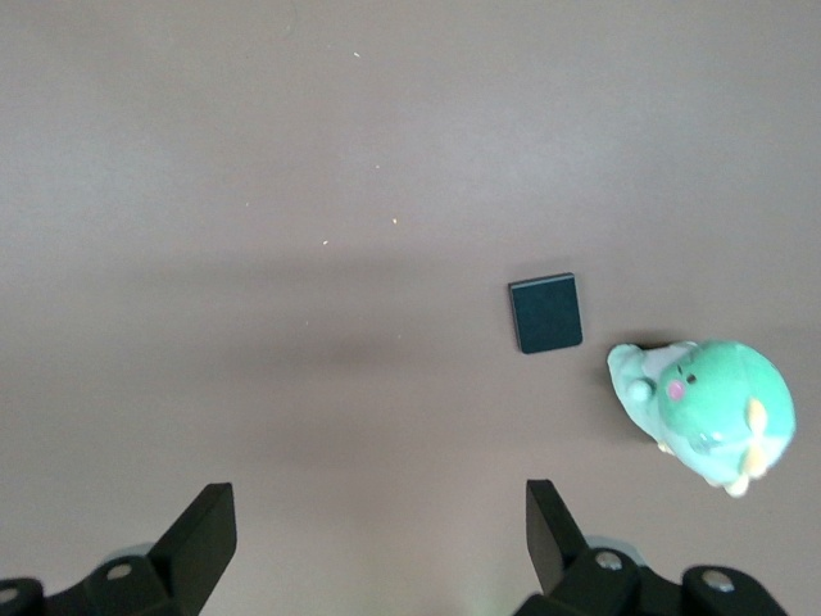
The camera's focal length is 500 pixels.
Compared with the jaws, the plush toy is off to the right.
